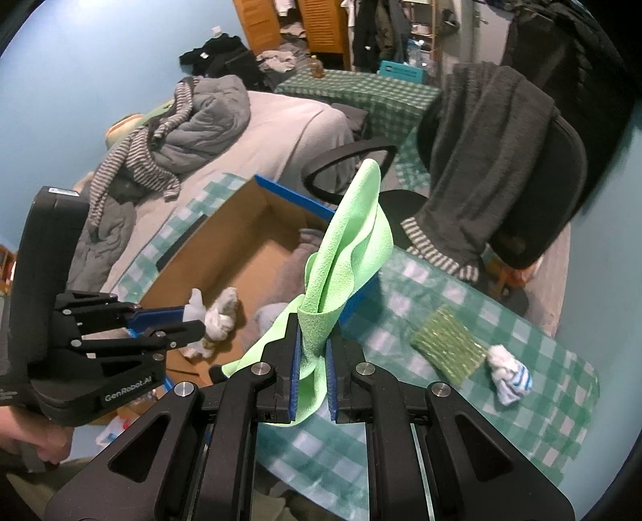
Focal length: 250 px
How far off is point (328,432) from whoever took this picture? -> 27.1 centimetres
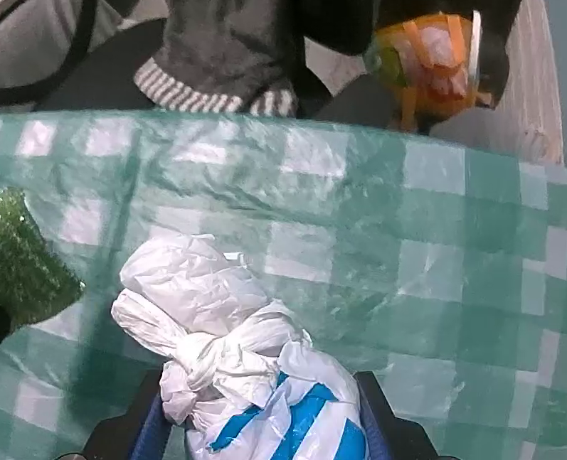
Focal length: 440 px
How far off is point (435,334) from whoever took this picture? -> 20.8 centimetres
